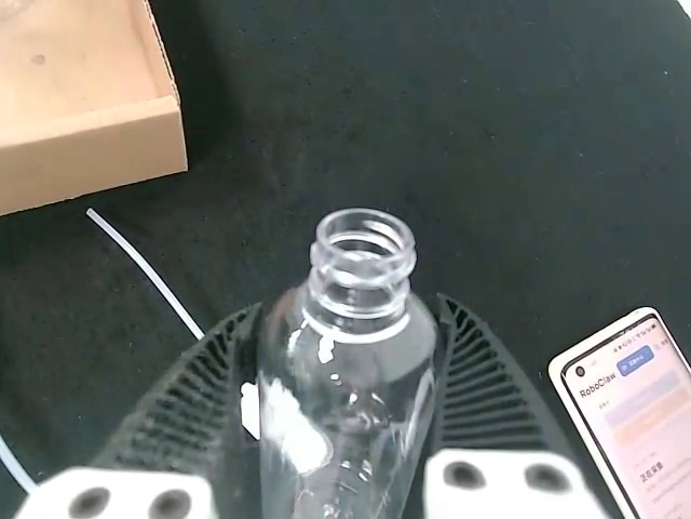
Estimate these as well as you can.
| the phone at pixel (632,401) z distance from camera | 239 mm |
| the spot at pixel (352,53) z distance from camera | 268 mm |
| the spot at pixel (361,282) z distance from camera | 103 mm |
